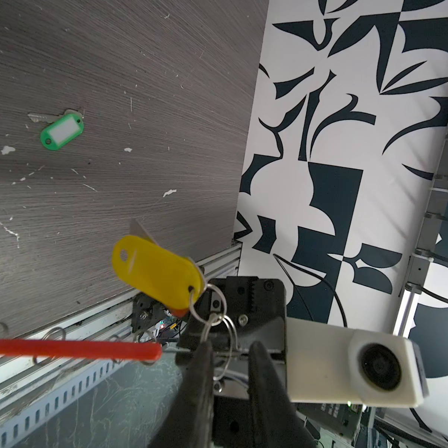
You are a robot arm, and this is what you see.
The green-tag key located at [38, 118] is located 287 millimeters from the end effector's fingertips.
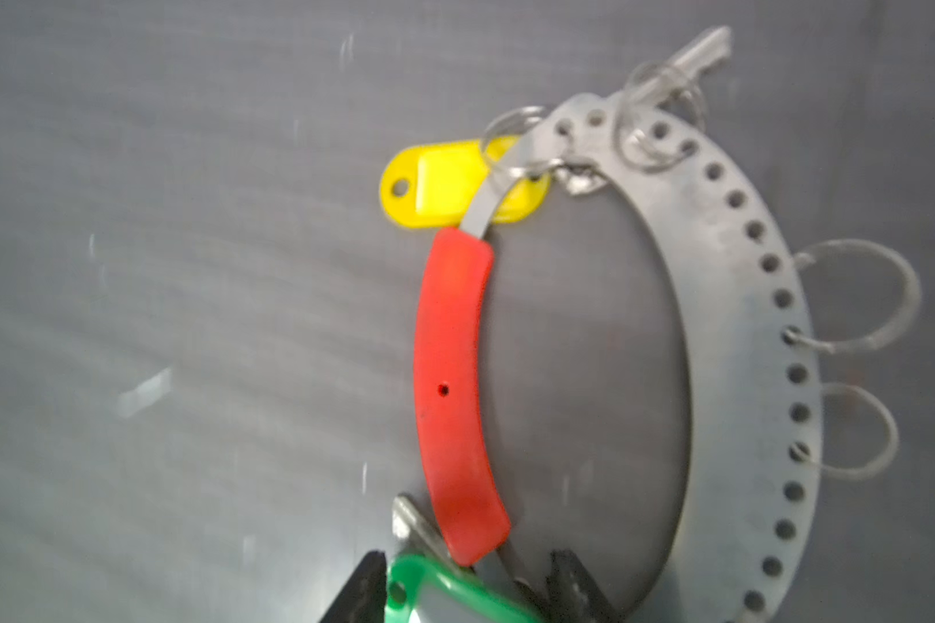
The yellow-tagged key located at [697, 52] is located 138 millimeters from the end effector's fingertips.
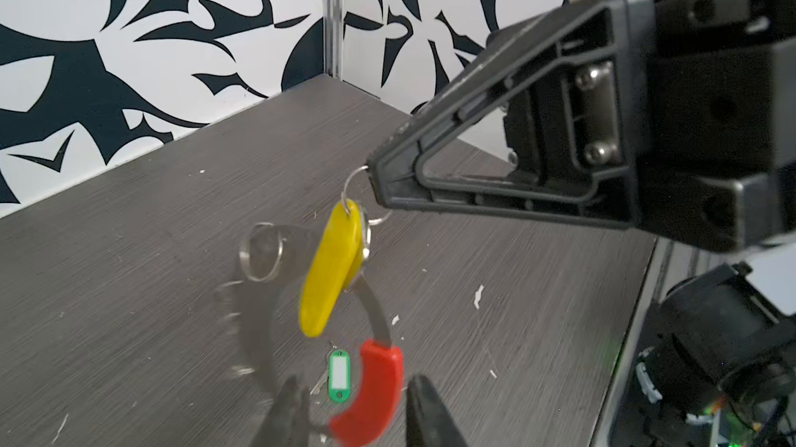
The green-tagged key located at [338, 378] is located 323 millimeters from the end effector's fingertips.
